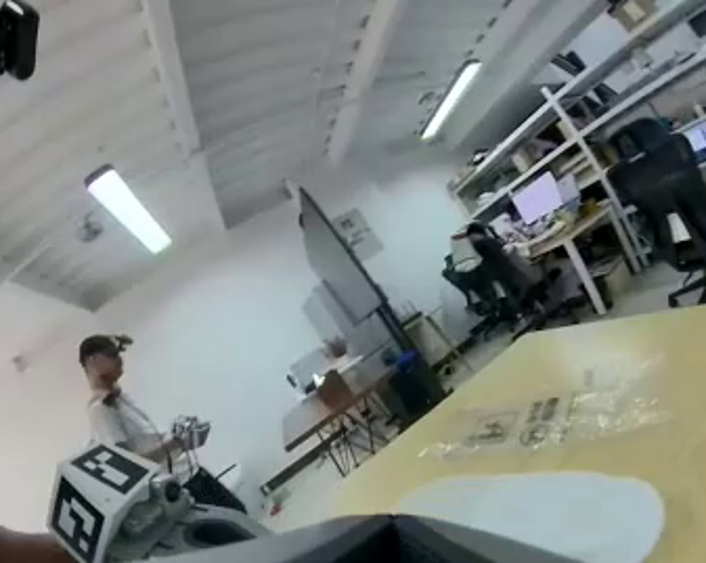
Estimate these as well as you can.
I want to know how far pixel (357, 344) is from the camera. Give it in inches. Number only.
100.9
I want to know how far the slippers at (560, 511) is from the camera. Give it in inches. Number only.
7.1
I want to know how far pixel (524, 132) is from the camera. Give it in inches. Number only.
119.4
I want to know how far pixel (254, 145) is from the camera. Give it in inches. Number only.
113.6
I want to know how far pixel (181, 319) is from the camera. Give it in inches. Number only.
121.4
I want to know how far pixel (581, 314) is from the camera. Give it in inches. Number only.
89.6
